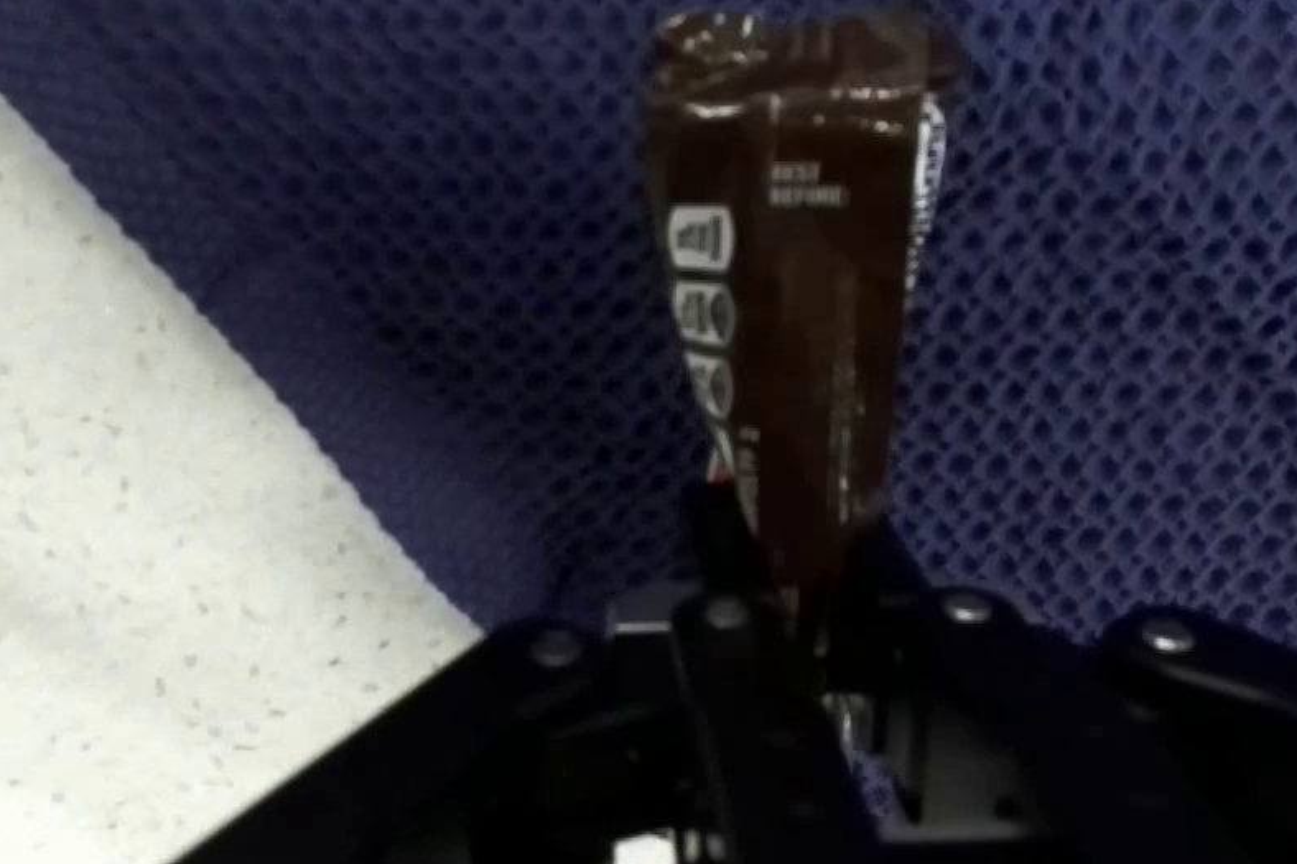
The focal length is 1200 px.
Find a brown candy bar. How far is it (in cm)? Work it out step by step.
Position in the image: (813, 250)
Endpoints: (765, 555), (801, 20)
Size in pixels = √((801 - 765)² + (555 - 20)²) = 536 px
Real size ≈ 6.1 cm
Distance from the camera = focal length × real size / size in pixels = 1200 × 6.1 / 536 = 13.7 cm
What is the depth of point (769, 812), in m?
0.09
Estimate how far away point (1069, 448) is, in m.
0.18
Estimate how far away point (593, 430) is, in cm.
18.5
